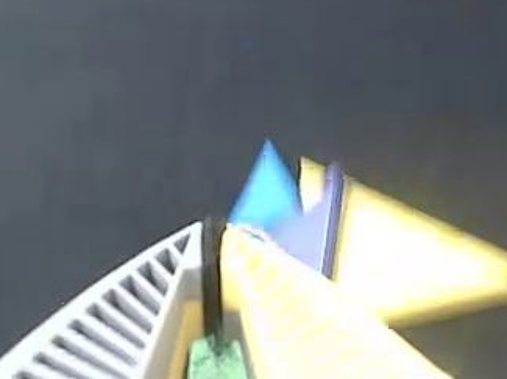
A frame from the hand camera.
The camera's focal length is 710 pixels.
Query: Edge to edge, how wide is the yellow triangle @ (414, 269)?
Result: Something like 0.058 m.
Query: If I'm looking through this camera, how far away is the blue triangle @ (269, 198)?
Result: The blue triangle @ (269, 198) sits about 0.298 m away.
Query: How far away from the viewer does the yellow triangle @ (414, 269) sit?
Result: That's 0.266 m.
